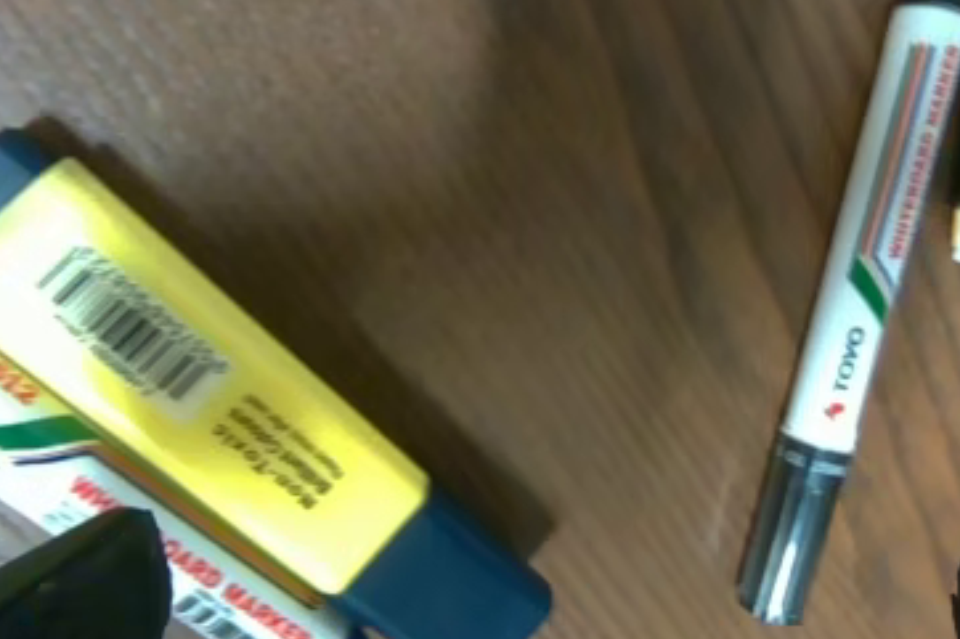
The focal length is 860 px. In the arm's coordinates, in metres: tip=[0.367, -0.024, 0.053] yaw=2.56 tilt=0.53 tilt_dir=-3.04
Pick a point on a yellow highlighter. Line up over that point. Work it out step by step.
Yellow highlighter: pixel (46, 263)
Going straight down, the gripper lands at: (396, 399)
Gap right in the image ≈ -0.052 m
Gap up in the image ≈ 0.028 m
Image right, in the arm's axes = (cos(yaw), sin(yaw)) = (cos(2.56), sin(2.56)) = (-0.836, 0.549)
Image up, in the arm's axes = (-sin(yaw), cos(yaw)) = (-0.549, -0.836)
Move = gap right * image right + gap up * image up = -0.052 * (-0.836, 0.549) + 0.028 * (-0.549, -0.836) = (0.028, -0.052) m
Target = tip + move = (0.367, -0.024) + (0.028, -0.052) = (0.395, -0.076) m
Length of the move = sqrt(0.028^2 + (-0.052)^2) = 0.059 m
Lined up before moving (within 0.02 m)? 0.059 >= 0.02, so no
